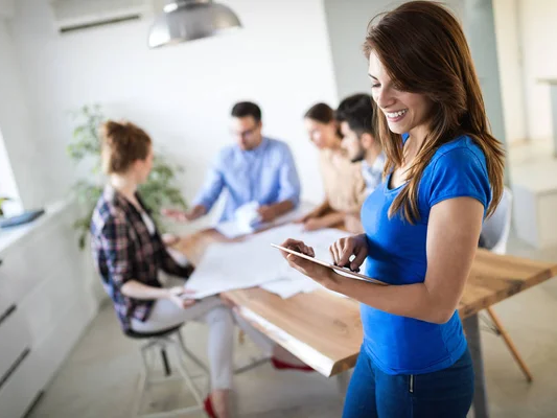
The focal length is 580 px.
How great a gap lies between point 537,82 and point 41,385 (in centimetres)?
327

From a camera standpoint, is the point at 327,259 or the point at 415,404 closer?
the point at 415,404

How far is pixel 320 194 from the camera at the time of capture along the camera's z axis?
466 cm

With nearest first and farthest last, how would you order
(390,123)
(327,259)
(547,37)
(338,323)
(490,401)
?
(390,123) < (338,323) < (327,259) < (490,401) < (547,37)

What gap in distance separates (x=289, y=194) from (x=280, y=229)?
0.55 meters

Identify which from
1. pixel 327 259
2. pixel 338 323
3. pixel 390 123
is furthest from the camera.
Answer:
pixel 327 259

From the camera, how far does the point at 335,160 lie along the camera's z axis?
299cm

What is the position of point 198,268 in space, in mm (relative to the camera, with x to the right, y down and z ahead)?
(-341, 250, 2458)

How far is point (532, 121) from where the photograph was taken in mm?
3511

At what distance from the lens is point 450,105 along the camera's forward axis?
1093mm

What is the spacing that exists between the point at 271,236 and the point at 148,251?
0.55 m

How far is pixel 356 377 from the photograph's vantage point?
1.39 m

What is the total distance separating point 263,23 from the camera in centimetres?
432

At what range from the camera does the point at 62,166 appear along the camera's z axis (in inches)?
171

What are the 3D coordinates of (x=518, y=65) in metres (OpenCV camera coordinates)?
(1.41, -0.84, 3.44)

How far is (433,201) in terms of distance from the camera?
3.49 ft

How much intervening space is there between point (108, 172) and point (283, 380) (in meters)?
1.35

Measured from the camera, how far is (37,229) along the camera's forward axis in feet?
11.3

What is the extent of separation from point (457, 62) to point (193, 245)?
6.63 feet

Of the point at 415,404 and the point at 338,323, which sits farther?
the point at 338,323

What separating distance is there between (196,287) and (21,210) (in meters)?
2.15

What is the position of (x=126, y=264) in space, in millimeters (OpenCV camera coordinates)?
(-626, 231, 2390)
